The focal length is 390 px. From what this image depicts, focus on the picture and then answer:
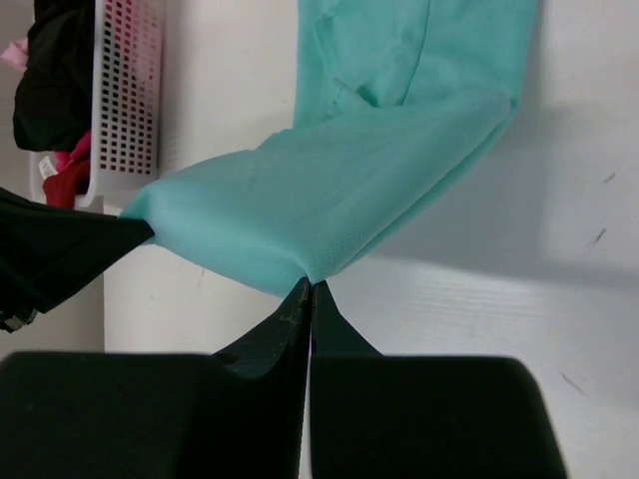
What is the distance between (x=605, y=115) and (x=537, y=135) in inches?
1.52

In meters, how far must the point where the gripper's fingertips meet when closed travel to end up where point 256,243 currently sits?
0.042

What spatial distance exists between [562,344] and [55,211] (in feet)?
1.150

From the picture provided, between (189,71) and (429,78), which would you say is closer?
(429,78)

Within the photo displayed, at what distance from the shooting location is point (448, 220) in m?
0.304

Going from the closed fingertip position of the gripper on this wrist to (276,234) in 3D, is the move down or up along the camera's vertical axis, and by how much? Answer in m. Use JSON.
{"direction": "up", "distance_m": 0.020}

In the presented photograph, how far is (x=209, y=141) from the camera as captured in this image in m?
0.499

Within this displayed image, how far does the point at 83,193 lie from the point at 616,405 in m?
0.587

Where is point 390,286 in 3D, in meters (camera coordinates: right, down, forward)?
(0.053, 0.043, 0.336)

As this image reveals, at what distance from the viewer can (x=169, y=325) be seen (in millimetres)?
561

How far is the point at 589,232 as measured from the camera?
24.6 centimetres

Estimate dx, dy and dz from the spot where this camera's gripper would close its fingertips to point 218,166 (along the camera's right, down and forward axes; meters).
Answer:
(-0.073, -0.069, 0.130)

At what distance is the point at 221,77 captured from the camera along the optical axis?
1.587 feet

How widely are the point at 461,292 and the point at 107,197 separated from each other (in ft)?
2.083

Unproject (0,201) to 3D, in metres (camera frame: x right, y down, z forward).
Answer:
(-0.209, -0.023, 0.246)

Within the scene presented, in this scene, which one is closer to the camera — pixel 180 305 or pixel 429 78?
pixel 429 78

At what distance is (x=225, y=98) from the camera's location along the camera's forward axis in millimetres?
479

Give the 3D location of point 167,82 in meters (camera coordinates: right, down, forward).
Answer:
(-0.234, -0.224, 0.564)

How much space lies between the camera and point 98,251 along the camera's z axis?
272 millimetres

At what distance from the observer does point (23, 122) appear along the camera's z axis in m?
0.521

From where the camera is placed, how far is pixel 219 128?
487 millimetres

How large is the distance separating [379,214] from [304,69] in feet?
0.838

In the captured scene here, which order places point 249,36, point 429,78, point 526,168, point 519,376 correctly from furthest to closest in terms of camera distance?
point 249,36 → point 429,78 → point 526,168 → point 519,376

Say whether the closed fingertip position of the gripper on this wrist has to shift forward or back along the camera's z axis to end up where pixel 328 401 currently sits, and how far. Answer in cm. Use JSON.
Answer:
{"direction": "back", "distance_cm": 11.7}

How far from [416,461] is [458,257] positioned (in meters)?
0.285

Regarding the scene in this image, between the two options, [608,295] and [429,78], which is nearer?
[608,295]

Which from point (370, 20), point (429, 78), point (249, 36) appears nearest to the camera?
point (429, 78)
